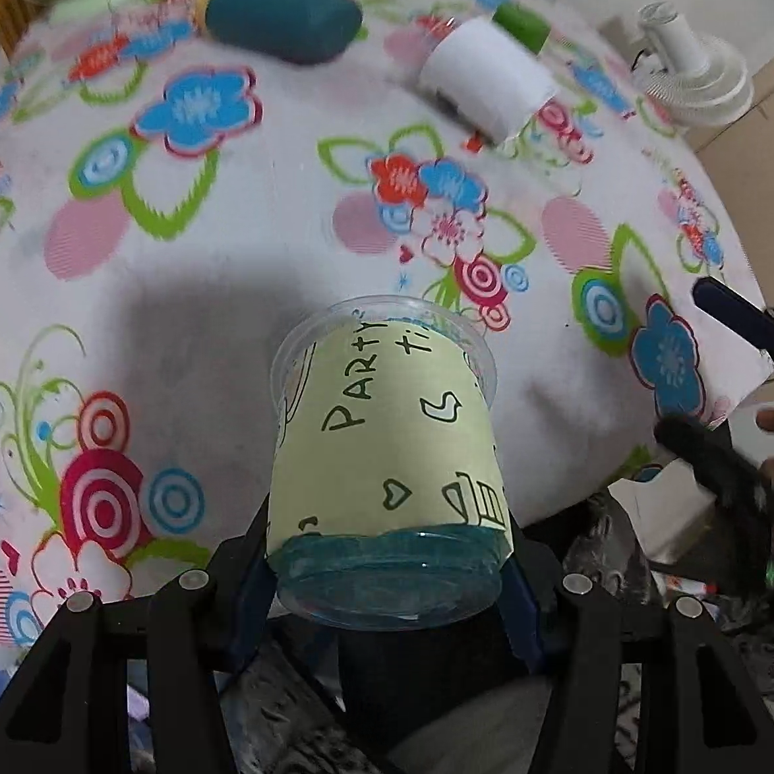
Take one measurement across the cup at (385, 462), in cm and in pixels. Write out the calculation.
Physical span ≈ 5.2 cm
Edge pixels: (274, 462), (497, 462)
Span in pixels = 497 - 274 = 223 px
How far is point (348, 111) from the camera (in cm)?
20.4
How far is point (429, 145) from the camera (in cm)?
21.0
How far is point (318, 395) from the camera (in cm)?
9.5
